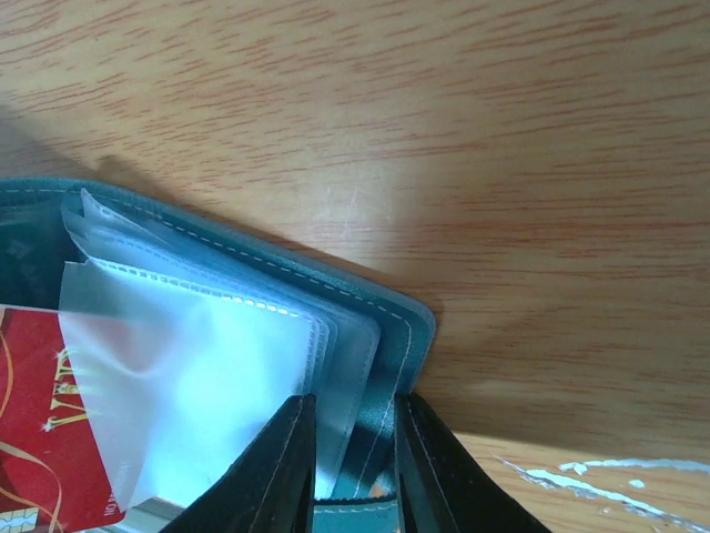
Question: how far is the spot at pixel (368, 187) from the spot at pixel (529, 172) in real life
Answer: 2.4 centimeters

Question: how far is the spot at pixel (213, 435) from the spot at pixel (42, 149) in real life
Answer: 7.7 centimeters

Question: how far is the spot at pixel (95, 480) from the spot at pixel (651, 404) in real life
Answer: 12.9 centimeters

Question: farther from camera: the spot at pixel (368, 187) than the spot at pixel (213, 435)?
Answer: no

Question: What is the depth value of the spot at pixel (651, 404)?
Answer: 7.3 centimeters

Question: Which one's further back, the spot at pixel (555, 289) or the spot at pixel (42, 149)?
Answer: the spot at pixel (42, 149)

